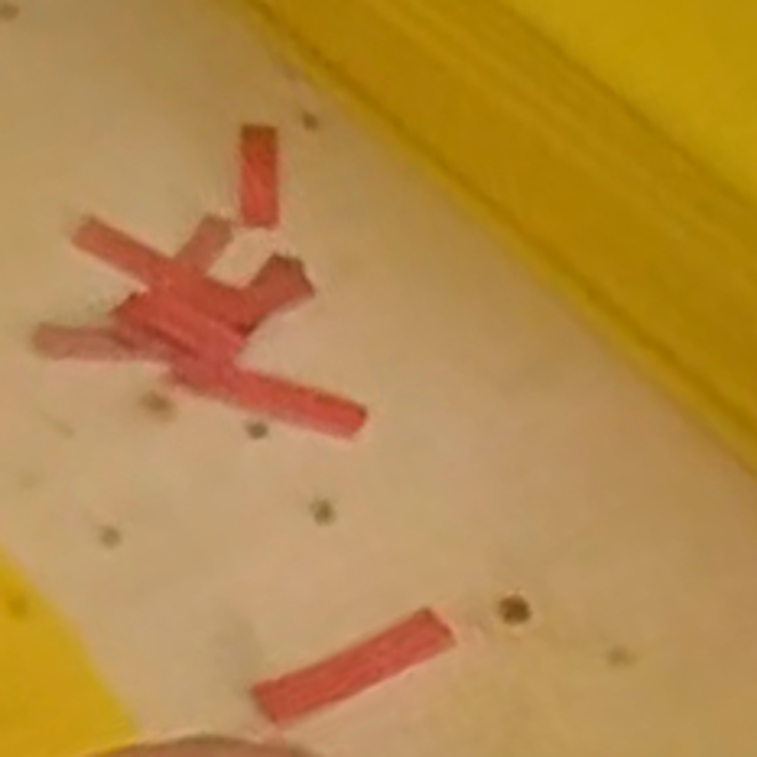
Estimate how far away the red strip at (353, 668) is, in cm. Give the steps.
Endpoints: (257, 714), (450, 626)
Actual size ≈ 4.8 cm
Size in pixels = sqrt((450 - 257)^2 + (714 - 626)^2) = 212 px
Focal length ≈ 2060 px
Depth = focal length * actual size / size in pixels = 2060 * 4.8 / 212 = 46.6 cm
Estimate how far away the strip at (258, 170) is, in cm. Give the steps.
Endpoints: (259, 124), (258, 228)
Actual size ≈ 2.9 cm
Size in pixels = sqrt((259 - 258)^2 + (228 - 124)^2) = 104 px
Depth = focal length * actual size / size in pixels = 2060 * 2.9 / 104 = 57.4 cm
